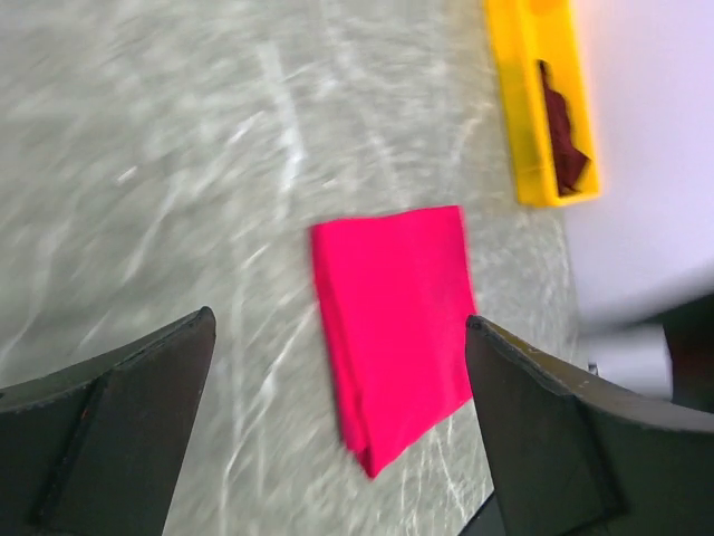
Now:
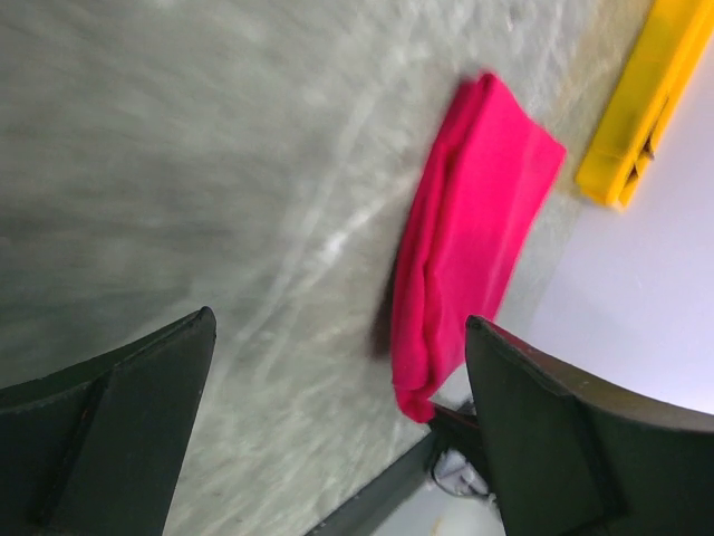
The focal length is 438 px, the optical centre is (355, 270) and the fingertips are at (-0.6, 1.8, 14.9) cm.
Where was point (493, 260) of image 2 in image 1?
[431, 326]
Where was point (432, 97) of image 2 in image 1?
[290, 262]
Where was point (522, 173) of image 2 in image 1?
[416, 254]
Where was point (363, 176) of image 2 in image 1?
[265, 334]
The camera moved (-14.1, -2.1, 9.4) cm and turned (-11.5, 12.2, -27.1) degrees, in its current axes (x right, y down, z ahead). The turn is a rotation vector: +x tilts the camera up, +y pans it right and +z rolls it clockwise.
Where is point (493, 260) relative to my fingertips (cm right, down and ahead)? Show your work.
In image 1: (431, 326)
Lens distortion: small
Without the rotation = (431, 326) rotated by (11.5, -12.2, 27.1) degrees = (327, 247)
Parallax in x = 327 − 493 = -166 px
Pixels from centre = 327 − 355 = -28 px
Depth = (focal length × move right − pixels from centre × move ahead) ÷ parallax = (438 × (-14.1) − (-28) × 9.4) ÷ (-166) = (-6175.8 − (-263.2)) ÷ (-166) = -5912.6 ÷ (-166) = 35.6 cm
Right of the camera = (x − centre x) × depth ÷ focal length = (493 − 355) × 35.6 ÷ 438 = 11.2 cm
Down from the camera = (y − centre y) × depth ÷ focal length = (260 − 270) × 35.6 ÷ 438 = -0.8 cm
Offset = (right, down, depth) − fingertips = (11.2, -0.8, 35.6) − (-0.6, 1.8, 14.9) = (11.8, -2.6, 20.7) cm
Between the fingers? no
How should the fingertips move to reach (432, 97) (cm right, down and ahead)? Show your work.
In image 1: (290, 262)
Lens distortion: small
Without the rotation = (290, 262) rotated by (11.5, -12.2, 27.1) degrees = (223, 118)
Parallax in x = 223 − 432 = -209 px
Pixels from centre = 223 − 355 = -132 px
Depth = (focal length × move right − pixels from centre × move ahead) ÷ parallax = (438 × (-14.1) − (-132) × 9.4) ÷ (-209) = (-6175.8 − (-1240.8)) ÷ (-209) = -4935 ÷ (-209) = 23.6 cm
Right of the camera = (x − centre x) × depth ÷ focal length = (432 − 355) × 23.6 ÷ 438 = 4.1 cm
Down from the camera = (y − centre y) × depth ÷ focal length = (97 − 270) × 23.6 ÷ 438 = -9.3 cm
Offset = (right, down, depth) − fingertips = (4.1, -9.3, 23.6) − (-0.6, 1.8, 14.9) = (4.7, -11.1, 8.7) cm
Between the fingers? no
